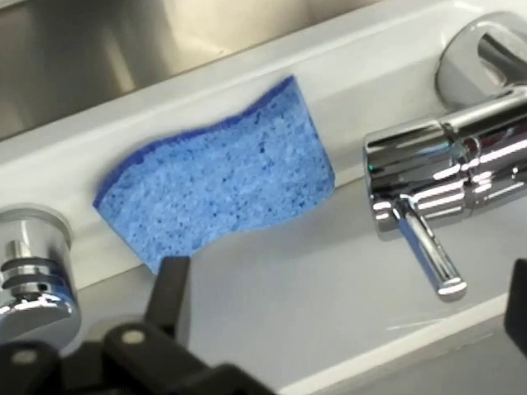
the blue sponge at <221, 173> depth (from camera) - 29 centimeters
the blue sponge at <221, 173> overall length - 11 centimeters
